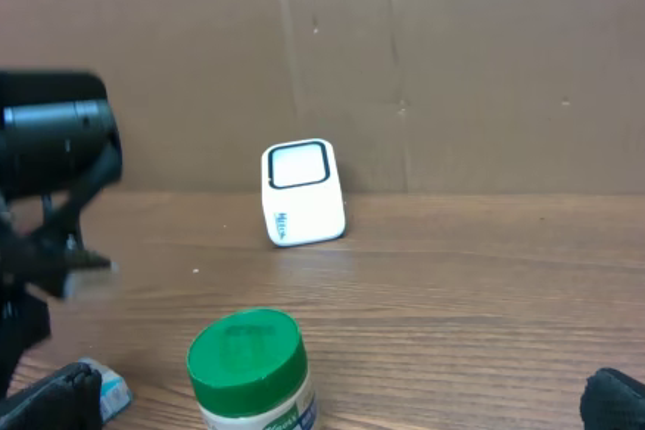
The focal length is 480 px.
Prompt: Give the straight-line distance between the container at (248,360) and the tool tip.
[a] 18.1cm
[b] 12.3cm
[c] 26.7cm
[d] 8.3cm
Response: a

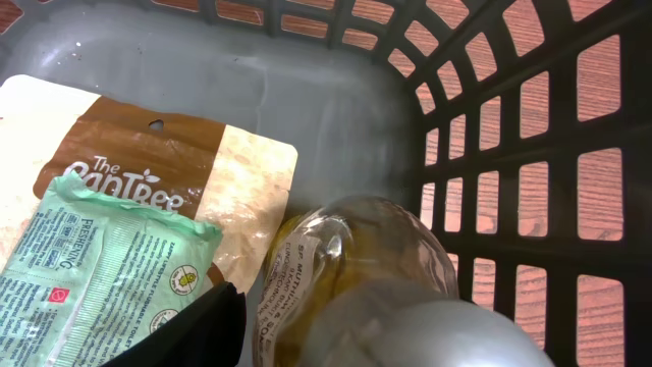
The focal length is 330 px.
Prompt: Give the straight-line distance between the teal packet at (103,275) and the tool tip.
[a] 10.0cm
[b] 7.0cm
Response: a

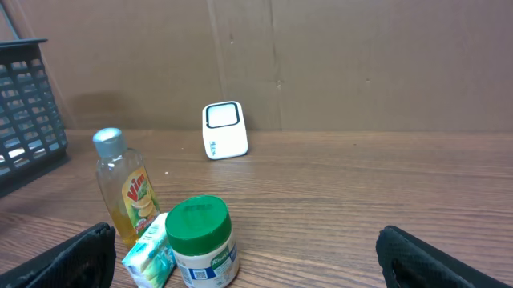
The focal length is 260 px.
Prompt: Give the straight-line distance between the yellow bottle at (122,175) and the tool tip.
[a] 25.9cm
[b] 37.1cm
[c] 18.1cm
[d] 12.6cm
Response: a

